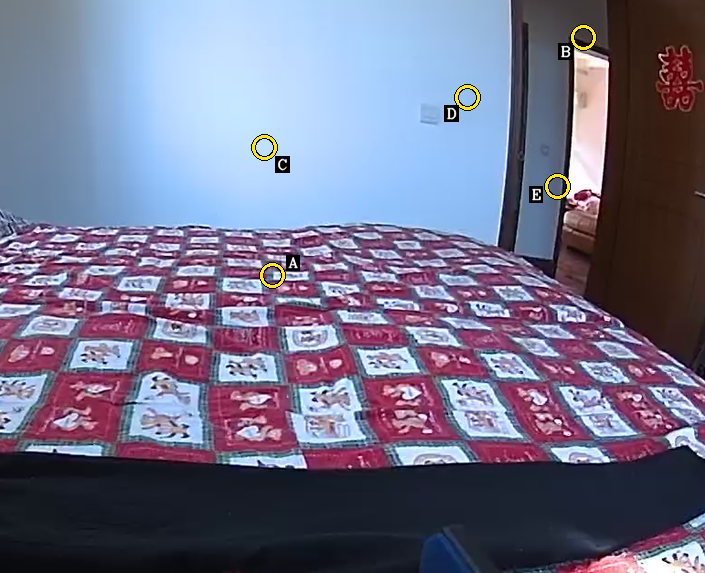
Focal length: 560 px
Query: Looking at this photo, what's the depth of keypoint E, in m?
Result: around 4.57 meters
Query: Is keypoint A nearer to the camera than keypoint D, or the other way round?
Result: keypoint A
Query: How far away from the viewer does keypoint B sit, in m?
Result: around 4.30 meters
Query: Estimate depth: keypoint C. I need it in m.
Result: around 2.48 meters
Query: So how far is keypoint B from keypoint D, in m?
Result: around 2.62 meters
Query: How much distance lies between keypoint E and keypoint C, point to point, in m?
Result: around 3.03 meters
